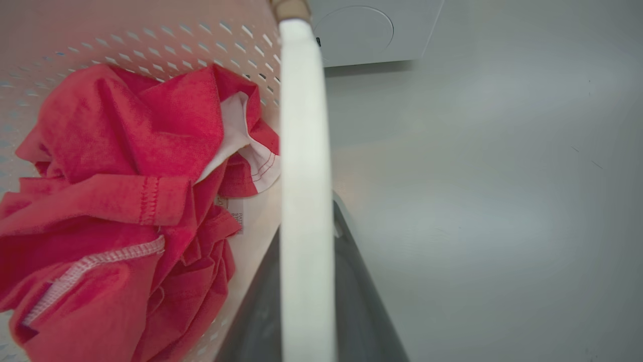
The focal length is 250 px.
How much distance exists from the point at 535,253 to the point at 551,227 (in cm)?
4.0

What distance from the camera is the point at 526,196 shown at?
0.317 metres

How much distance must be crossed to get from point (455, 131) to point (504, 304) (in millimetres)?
223

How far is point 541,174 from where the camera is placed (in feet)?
1.024

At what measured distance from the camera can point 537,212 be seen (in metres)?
0.311

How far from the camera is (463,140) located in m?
0.320

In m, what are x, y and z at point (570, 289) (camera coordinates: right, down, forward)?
(0.302, 0.108, 0.285)

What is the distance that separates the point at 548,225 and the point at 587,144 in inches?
4.52

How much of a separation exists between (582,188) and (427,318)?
0.841 ft

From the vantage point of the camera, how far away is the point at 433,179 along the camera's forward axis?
1.014ft

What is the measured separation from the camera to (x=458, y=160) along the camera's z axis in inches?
12.85

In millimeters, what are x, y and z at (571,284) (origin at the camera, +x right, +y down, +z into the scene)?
(304, 102, 286)

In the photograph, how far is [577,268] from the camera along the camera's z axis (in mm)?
290

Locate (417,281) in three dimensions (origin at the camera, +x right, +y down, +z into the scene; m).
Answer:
(0.126, 0.106, 0.323)

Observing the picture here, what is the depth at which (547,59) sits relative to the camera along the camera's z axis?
1.064ft

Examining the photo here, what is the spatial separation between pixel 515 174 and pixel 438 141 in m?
0.115

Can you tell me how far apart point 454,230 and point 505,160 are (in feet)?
0.378

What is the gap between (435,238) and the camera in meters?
0.316
